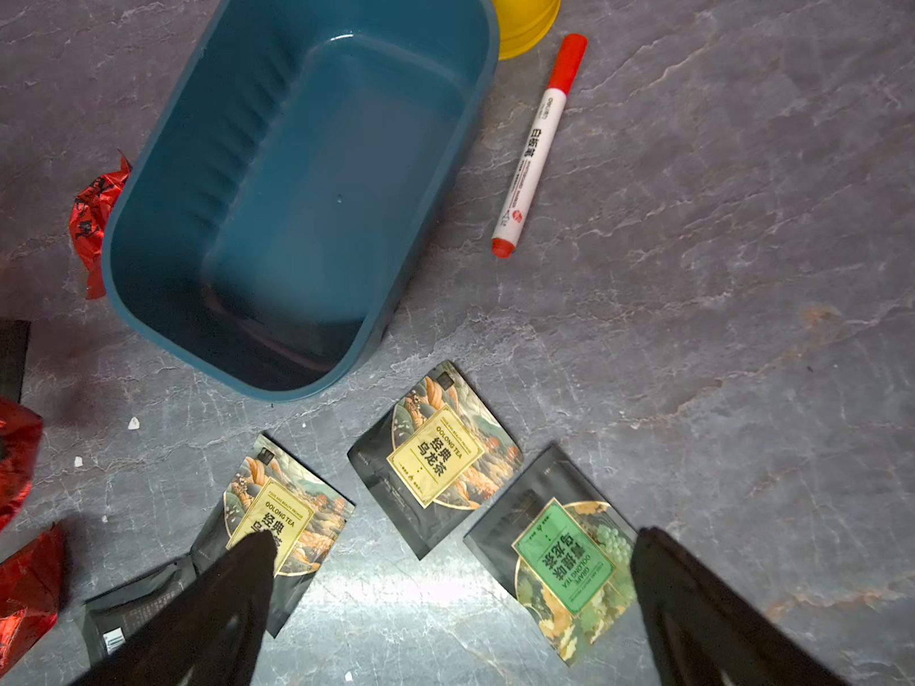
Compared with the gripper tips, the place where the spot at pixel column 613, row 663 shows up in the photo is lower.
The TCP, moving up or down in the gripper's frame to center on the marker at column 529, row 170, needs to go 6.6 cm up.
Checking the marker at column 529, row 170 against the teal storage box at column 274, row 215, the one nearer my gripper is the marker.
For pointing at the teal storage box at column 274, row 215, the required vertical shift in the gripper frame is up.
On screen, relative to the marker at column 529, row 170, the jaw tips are lower.
